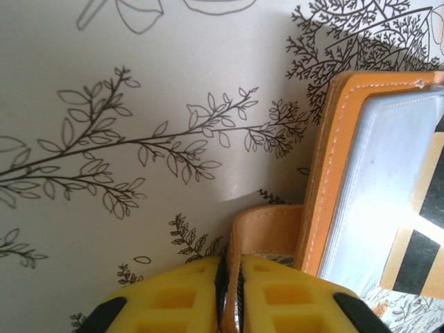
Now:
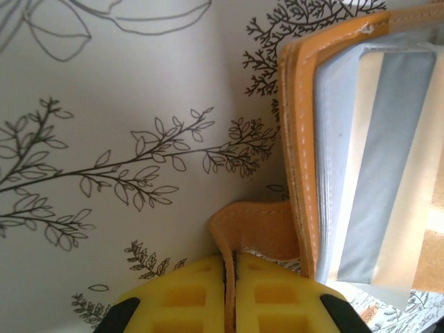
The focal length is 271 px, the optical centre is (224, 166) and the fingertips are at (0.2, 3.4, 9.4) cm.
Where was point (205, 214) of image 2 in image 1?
[241, 192]
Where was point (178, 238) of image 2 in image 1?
[216, 214]
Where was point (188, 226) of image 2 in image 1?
[226, 203]
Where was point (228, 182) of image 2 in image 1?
[264, 162]
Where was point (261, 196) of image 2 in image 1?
[291, 178]
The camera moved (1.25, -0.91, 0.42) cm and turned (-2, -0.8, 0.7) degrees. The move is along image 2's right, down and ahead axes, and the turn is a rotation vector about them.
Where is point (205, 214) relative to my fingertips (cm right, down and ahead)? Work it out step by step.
Match in image 1: (241, 192)
Lens distortion: small
Corrected for the turn = (241, 192) rotated by (2, 0.8, -0.7) degrees = (245, 182)
Parallax in x = 245 - 205 = 40 px
Pixels from centre = 245 - 224 = 21 px
Depth = (focal length * move right - pixels from centre * move ahead) / parallax = (271 * 1.25 - 21 * 0.42) / 40 = (338.75 - 8.82) / 40 = 329.93 / 40 = 8.2 cm
Right of the camera = (x - centre x) * depth / focal length = (205 - 224) * 8.2 / 271 = -0.6 cm
Down from the camera = (y - centre y) * depth / focal length = (214 - 166) * 8.2 / 271 = 1.5 cm
Offset = (right, down, depth) - fingertips = (-0.6, 1.5, 8.2) - (0.2, 3.4, 9.4) = (-0.8, -1.9, -1.2) cm
Between the fingers? no
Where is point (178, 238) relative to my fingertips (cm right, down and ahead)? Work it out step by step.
Match in image 1: (216, 214)
Lens distortion: small
Corrected for the turn = (216, 214) rotated by (2, 0.8, -0.7) degrees = (220, 204)
Parallax in x = 220 - 178 = 42 px
Pixels from centre = 220 - 224 = -4 px
Depth = (focal length * move right - pixels from centre * move ahead) / parallax = (271 * 1.25 - (-4) * 0.42) / 42 = (338.75 - (-1.68)) / 42 = 340.43 / 42 = 8.1 cm
Right of the camera = (x - centre x) * depth / focal length = (178 - 224) * 8.1 / 271 = -1.4 cm
Down from the camera = (y - centre y) * depth / focal length = (238 - 166) * 8.1 / 271 = 2.2 cm
Offset = (right, down, depth) - fingertips = (-1.4, 2.2, 8.1) - (0.2, 3.4, 9.4) = (-1.6, -1.2, -1.3) cm
Between the fingers? maybe
